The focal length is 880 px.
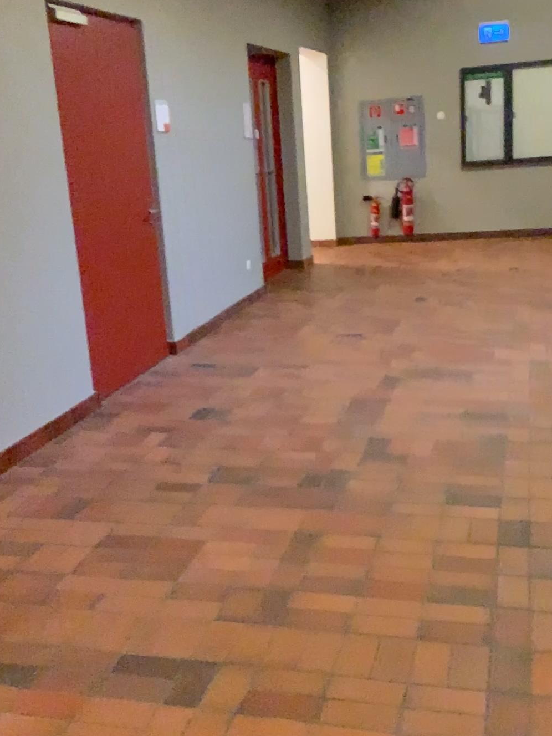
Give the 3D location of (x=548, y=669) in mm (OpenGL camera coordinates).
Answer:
(706, -781, -2327)

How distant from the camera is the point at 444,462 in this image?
3775mm

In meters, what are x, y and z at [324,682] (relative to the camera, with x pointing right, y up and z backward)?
(0.13, -0.82, -2.35)

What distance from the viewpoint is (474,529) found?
10.3 ft

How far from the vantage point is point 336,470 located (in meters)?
3.77

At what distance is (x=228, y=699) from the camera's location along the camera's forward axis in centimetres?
230

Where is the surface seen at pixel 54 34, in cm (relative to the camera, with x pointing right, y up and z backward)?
(-116, 175, -454)

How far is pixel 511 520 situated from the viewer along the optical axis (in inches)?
126

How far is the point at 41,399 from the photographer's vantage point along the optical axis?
4.49m

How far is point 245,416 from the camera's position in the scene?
4537 mm

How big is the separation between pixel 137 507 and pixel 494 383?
2.18 metres

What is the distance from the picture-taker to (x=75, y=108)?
4.80 m

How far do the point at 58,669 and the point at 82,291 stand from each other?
2.81m

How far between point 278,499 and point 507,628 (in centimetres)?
121

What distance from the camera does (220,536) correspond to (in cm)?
324
